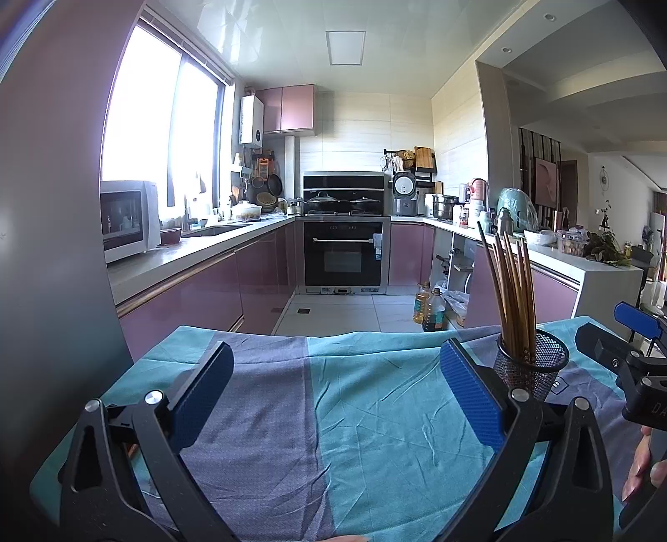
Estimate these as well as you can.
Q: is the oven over 2 feet wide
[A] No
[B] Yes
A: B
